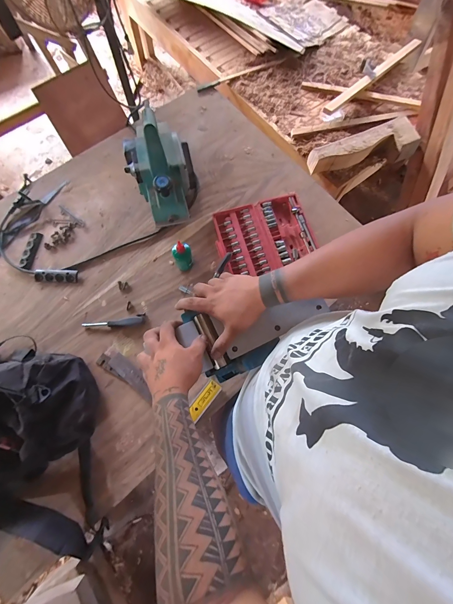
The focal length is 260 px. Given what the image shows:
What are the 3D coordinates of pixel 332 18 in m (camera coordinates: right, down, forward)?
(0.662, -1.771, 1.600)

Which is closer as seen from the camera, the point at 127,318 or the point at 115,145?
the point at 127,318

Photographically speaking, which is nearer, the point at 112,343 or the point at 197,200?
the point at 112,343

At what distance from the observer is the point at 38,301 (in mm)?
653

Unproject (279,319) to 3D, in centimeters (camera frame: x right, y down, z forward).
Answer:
(10.0, 3.3, 48.4)

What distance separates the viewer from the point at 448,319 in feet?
0.55

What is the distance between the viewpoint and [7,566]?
48.9 centimetres

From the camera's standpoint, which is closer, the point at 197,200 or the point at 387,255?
the point at 387,255

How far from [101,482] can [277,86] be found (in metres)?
1.80

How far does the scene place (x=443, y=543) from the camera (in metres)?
0.11

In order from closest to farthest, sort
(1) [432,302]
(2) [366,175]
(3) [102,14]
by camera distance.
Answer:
(1) [432,302], (3) [102,14], (2) [366,175]

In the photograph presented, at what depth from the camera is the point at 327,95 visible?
4.504ft

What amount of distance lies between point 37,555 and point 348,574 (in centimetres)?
69.8

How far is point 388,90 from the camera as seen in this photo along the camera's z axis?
4.746ft

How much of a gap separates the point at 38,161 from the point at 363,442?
2271mm

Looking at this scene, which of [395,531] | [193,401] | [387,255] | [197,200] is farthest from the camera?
[197,200]

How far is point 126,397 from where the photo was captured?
595 mm

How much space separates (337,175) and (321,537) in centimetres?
137.1

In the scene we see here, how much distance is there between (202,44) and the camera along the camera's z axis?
1417mm

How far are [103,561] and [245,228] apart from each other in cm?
137.4

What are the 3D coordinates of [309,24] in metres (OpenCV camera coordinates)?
(0.488, -1.636, 1.510)

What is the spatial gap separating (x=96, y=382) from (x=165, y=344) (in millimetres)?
292

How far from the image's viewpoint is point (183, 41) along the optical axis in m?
1.39
